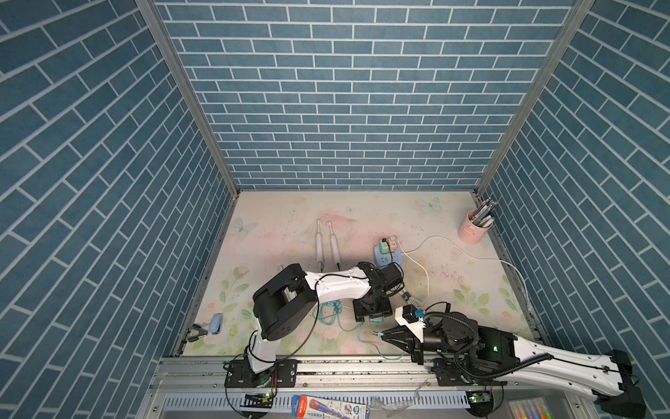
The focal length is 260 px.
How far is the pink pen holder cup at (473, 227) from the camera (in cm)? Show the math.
True span: about 13.2 cm
Endpoints: (464, 241), (482, 213)
Apparent span = sqrt((482 - 464)^2 + (241 - 213)^2) = 33 px
Depth = focal length * true span / apparent span = 260 * 13.2 / 33 = 104.0 cm
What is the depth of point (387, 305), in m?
0.769
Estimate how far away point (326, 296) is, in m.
0.529
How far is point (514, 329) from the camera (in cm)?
84.2
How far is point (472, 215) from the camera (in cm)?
101.2
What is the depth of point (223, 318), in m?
0.859
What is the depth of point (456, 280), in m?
0.951
